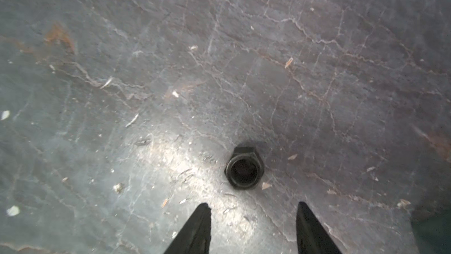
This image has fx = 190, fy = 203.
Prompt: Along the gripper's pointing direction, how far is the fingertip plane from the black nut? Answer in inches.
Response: Roughly 0.9 in ahead of the tips.

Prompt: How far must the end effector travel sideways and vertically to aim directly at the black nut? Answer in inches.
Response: 0.3 in left and 0.3 in up to line up with the black nut.

